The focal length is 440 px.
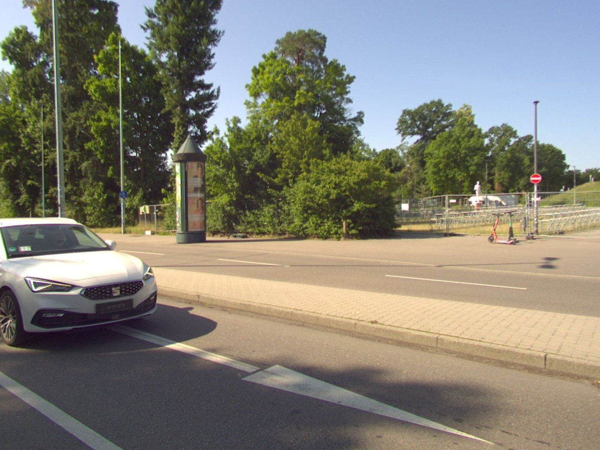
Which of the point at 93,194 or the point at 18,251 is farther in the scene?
the point at 93,194

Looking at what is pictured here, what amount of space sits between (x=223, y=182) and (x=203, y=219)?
4262 mm

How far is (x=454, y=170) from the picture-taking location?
76.1m

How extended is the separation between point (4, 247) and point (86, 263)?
3.87ft

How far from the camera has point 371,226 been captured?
22.0 meters

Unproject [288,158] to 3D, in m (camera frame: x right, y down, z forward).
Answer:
(-0.60, -3.46, 23.41)

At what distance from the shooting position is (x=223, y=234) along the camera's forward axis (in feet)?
85.7

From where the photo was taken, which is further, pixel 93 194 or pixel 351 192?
pixel 93 194

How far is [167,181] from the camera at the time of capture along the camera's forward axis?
38.8m

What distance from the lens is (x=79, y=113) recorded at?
35696mm

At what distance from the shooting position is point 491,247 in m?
17.6

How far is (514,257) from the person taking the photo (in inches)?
592

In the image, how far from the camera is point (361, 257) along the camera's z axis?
1531 centimetres

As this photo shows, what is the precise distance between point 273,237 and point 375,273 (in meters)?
12.8

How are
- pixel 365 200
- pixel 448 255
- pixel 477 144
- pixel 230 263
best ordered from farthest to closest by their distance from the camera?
pixel 477 144, pixel 365 200, pixel 448 255, pixel 230 263

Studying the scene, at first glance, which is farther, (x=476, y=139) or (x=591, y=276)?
(x=476, y=139)

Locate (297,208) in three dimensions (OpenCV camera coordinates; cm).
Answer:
(-17, -82, 2267)

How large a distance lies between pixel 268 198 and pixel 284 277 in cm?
1419

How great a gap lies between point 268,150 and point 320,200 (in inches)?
207

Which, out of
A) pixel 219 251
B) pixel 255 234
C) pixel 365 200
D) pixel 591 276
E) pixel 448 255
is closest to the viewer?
pixel 591 276

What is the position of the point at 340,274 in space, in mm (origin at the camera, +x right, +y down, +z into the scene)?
(995, 1214, 11305)

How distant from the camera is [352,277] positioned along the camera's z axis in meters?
10.8

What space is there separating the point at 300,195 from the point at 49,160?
1104 inches
